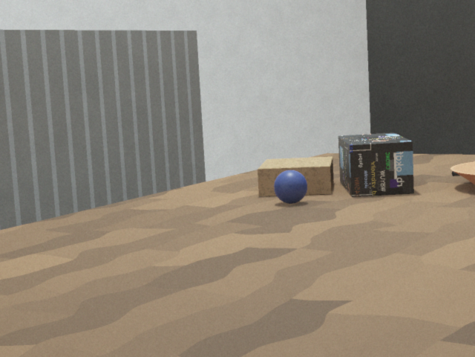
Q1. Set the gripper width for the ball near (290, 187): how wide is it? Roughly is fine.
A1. ~4 cm.

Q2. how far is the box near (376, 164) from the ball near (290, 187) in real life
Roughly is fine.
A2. ~12 cm.

